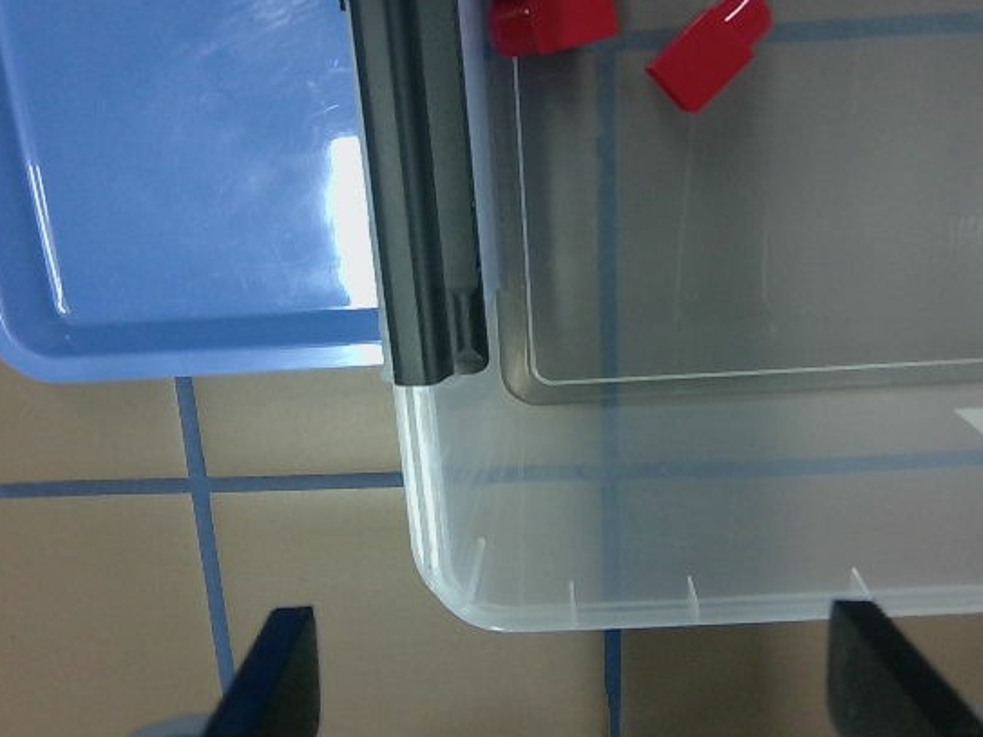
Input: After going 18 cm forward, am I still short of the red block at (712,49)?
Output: Yes.
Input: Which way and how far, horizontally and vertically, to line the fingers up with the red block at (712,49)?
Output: Right by 8.1 cm / up by 15.4 cm.
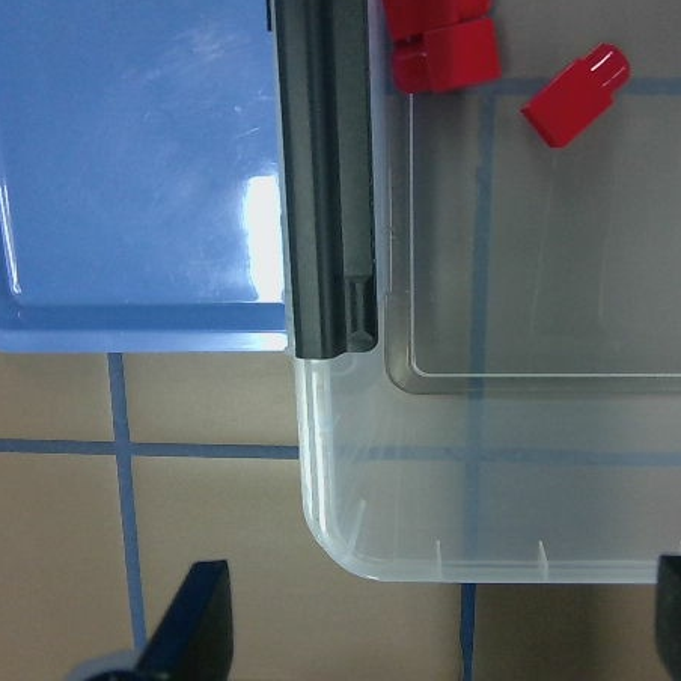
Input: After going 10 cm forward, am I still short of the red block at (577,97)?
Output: Yes.
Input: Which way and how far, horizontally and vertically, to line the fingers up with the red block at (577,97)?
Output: Right by 8.9 cm / up by 15.3 cm.
